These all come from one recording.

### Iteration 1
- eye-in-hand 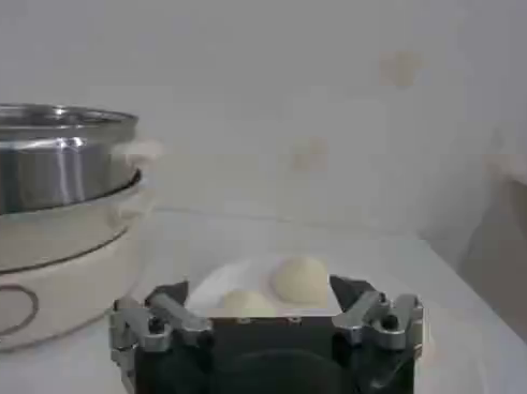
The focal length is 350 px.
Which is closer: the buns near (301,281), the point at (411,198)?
the buns near (301,281)

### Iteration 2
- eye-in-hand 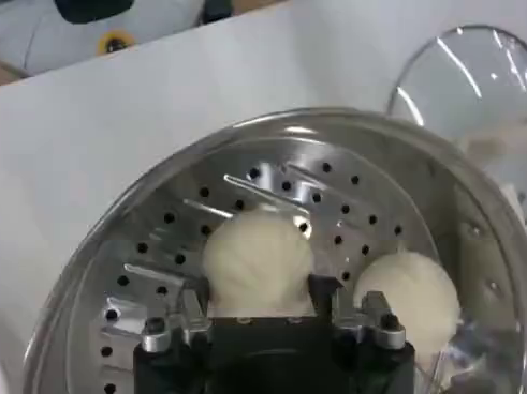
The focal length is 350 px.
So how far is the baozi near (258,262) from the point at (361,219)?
approximately 110 mm
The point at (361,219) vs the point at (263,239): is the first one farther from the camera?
yes
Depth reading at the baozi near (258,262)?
approximately 183 mm
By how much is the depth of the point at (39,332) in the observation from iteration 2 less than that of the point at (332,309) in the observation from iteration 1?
304 mm
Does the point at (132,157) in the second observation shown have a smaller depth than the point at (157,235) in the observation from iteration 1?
yes
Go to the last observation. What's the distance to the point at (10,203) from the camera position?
approximately 316 mm
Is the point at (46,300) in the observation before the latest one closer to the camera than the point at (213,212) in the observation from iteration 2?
no
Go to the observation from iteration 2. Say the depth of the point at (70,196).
approximately 332 mm
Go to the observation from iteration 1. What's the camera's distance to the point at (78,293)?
approximately 358 mm
